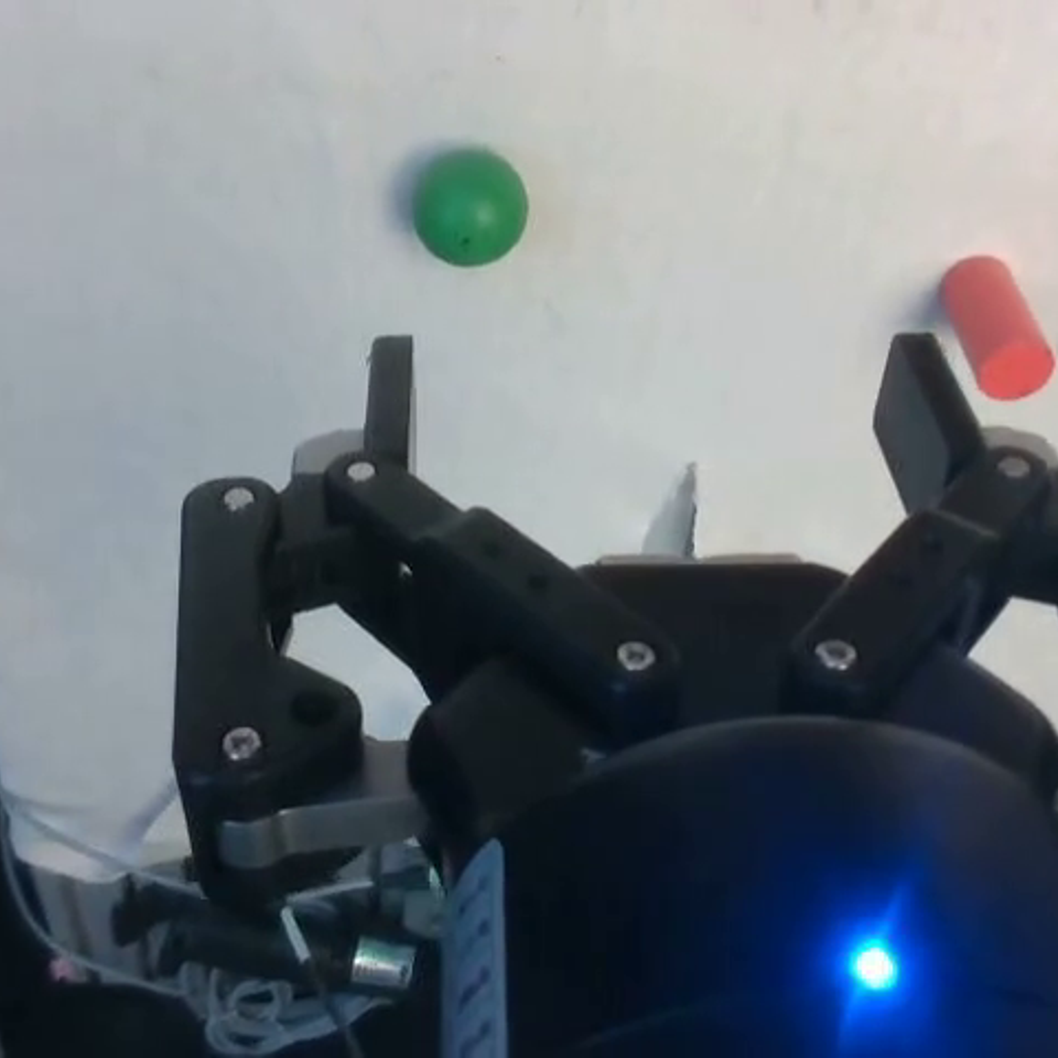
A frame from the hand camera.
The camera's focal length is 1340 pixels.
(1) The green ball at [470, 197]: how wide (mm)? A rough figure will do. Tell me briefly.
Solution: 43 millimetres or so.
